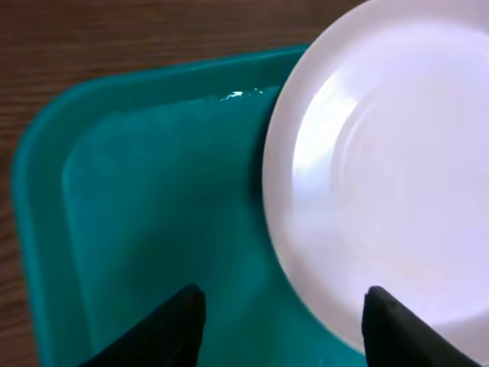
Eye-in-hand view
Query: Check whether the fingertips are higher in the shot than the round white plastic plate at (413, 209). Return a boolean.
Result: False.
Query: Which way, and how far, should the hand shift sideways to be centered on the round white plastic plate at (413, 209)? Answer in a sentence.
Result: The lateral move that lines the hand up with the round white plastic plate at (413, 209) is 7.3 centimetres to the right.
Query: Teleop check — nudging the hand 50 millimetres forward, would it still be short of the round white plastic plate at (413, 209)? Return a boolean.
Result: true
